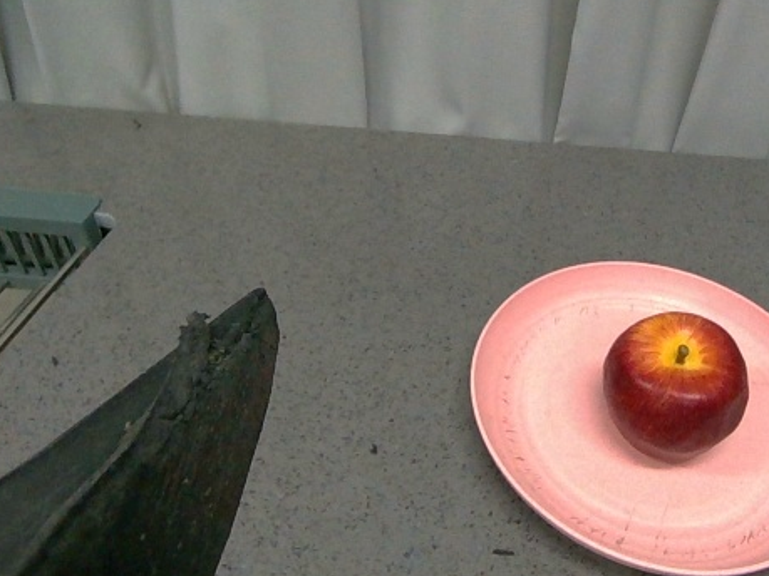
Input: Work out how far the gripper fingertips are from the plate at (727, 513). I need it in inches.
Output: 13.1 inches
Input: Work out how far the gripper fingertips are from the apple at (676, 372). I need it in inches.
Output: 11.4 inches
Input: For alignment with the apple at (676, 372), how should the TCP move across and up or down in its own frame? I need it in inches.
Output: right: 3.7 inches, down: 7.9 inches
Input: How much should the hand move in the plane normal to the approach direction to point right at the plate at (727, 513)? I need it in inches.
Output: right: 4.9 inches, down: 10.7 inches
